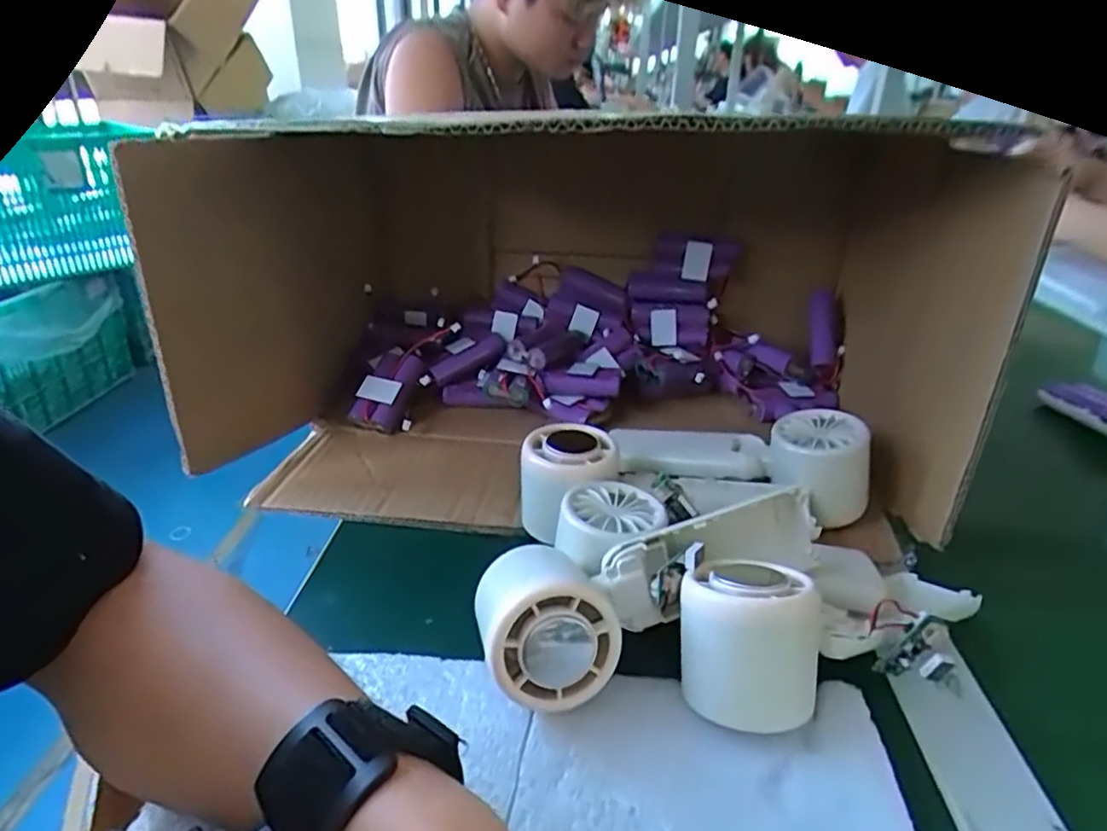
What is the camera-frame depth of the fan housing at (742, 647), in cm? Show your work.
Edges: (752, 560), (752, 733)
Physical size across the view ≈ 7.4 cm
Apparent size = 733 - 560 = 173 px
Focal length ≈ 660 px
Depth = focal length × physical size / apparent size = 660 × 7.4 / 173 = 28.2 cm
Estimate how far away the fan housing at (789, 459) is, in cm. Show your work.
Edges: (609, 432), (867, 503)
Physical size across the view ≈ 17.3 cm
Apparent size = √((867 - 609)² + (503 - 432)²) = 268 px
Depth = focal length × physical size / apparent size = 660 × 17.3 / 268 = 42.6 cm
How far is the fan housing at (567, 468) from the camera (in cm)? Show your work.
Edges: (551, 423), (551, 545)
Physical size across the view ≈ 7.0 cm
Apparent size = 545 - 423 = 122 px
Depth = focal length × physical size / apparent size = 660 × 7.0 / 122 = 37.9 cm
